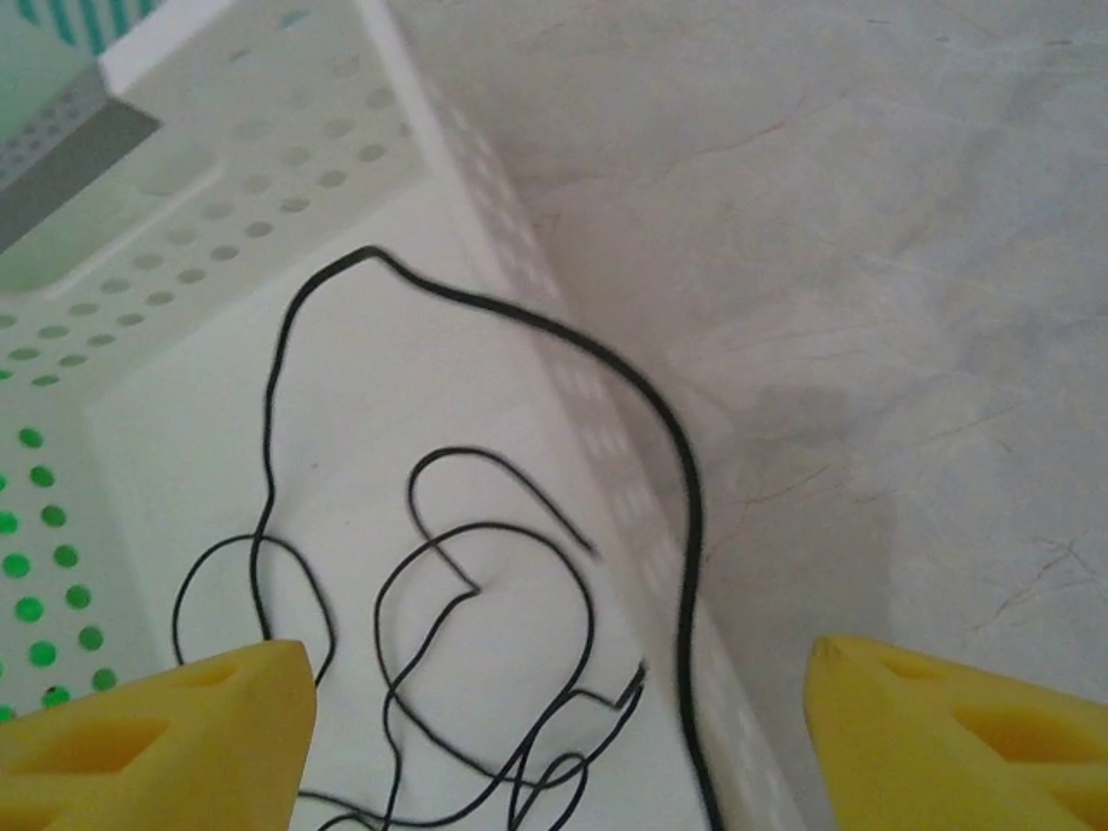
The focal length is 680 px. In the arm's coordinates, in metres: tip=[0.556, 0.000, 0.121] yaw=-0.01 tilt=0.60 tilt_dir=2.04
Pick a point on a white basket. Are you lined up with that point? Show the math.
White basket: pixel (305, 146)
Spot straight below the gripper: (664, 566)
Offset right in the picture ≈ -0.086 m
Offset up in the picture ≈ 0.113 m
Picture right, in the arm's axes = (cos(yaw), sin(yaw)) = (cos(-0.01), sin(-0.01)) = (1.000, -0.010)
Picture up, in the arm's axes = (-sin(yaw), cos(yaw)) = (0.010, 1.000)
Move = offset right × picture right + offset up × picture up = -0.086 × (1.000, -0.010) + 0.113 × (0.010, 1.000) = (-0.085, 0.114) m
Target = tip + move = (0.556, 0.000) + (-0.085, 0.114) = (0.471, 0.114) m
Distance to move = √((-0.085)² + 0.114²) = 0.142 m
Lined up (within 0.02 m)? 0.142 ≥ 0.02, so no
